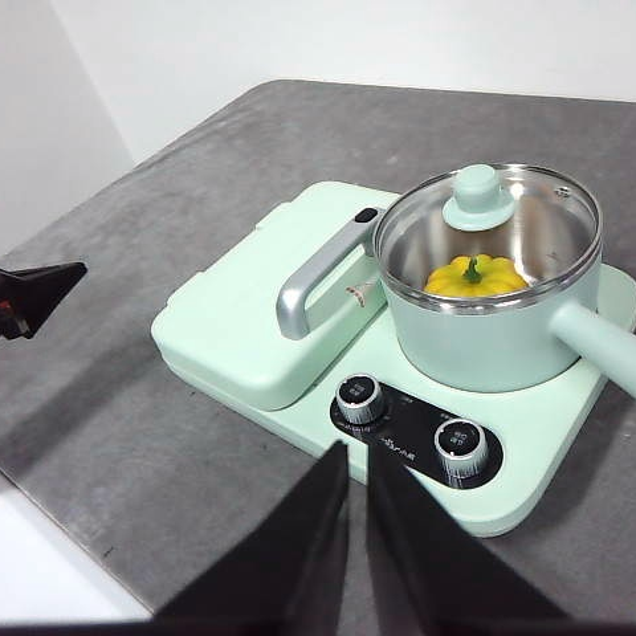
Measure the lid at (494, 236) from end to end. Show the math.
Real size ~ 15.3 cm
Edges: (377, 255), (600, 220)
Size in pixels = sqrt((600 - 377)**2 + (255 - 220)**2) = 226 px
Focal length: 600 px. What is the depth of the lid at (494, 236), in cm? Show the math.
Depth = focal length * real size / size in pixels = 600 * 15.3 / 226 = 40.6 cm
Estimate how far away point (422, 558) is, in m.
0.077
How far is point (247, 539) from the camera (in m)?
0.083
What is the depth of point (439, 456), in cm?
38.8
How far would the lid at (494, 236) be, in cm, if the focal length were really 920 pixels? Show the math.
Depth = focal length * real size / size in pixels = 920 * 15.3 / 226 = 62.3 cm
